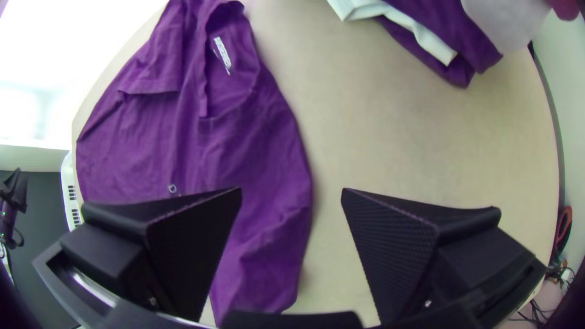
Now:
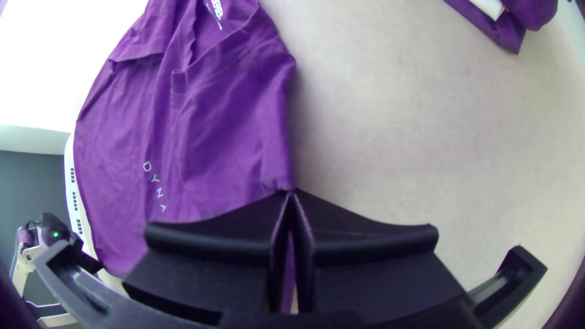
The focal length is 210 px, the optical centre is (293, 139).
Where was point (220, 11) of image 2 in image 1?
[228, 61]
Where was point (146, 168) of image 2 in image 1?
[172, 190]
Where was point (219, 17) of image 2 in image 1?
[227, 66]
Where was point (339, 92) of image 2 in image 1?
[326, 131]
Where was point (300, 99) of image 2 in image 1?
[298, 137]
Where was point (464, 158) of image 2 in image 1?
[418, 170]
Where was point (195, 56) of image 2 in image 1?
[210, 99]
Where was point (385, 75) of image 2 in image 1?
[358, 116]
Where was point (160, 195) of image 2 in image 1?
hidden
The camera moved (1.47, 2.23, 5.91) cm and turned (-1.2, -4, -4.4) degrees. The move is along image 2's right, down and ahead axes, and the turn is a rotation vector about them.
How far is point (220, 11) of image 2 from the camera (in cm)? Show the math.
Match in image 1: (228, 61)
Lens distortion: too large to triangulate
Depth by eye ≈ 15.6 cm
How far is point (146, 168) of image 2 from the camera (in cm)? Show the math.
Match in image 1: (172, 190)
Lens distortion: too large to triangulate
Depth by eye ≈ 18.0 cm
